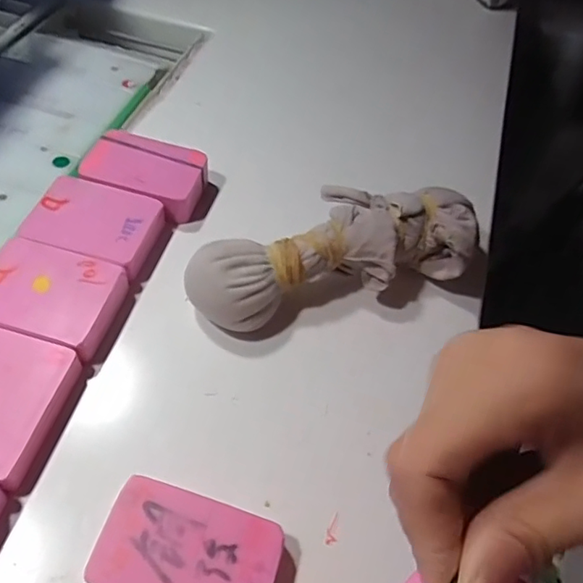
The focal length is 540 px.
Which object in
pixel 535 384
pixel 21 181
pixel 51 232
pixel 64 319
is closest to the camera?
pixel 535 384

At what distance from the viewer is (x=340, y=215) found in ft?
0.97

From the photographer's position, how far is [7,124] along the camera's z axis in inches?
14.34

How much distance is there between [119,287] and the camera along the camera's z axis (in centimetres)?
28.5

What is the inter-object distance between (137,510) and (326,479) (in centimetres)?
8.8

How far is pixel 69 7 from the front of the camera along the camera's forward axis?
48.6 cm

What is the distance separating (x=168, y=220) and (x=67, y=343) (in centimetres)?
10.7

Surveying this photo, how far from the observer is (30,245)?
0.29m

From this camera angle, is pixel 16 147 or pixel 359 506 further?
pixel 16 147

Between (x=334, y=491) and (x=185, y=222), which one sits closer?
(x=334, y=491)

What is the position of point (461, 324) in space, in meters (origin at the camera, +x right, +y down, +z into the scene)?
(0.096, 0.019, 0.311)

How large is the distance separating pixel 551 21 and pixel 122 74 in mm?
506

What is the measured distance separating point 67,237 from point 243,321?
0.369ft

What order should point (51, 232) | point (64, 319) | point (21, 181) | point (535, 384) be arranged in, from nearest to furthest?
1. point (535, 384)
2. point (64, 319)
3. point (51, 232)
4. point (21, 181)

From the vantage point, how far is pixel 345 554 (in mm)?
228

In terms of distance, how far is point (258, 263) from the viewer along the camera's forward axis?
0.918ft

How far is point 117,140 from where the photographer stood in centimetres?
34.3

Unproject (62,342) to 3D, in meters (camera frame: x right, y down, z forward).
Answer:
(-0.112, 0.025, 0.257)

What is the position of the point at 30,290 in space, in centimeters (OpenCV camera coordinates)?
(-13.5, 0.0, 27.1)

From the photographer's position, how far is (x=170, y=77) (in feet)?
1.42

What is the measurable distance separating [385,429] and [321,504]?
0.163 feet

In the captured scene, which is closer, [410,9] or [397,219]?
[397,219]

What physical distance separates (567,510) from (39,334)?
23.0 cm
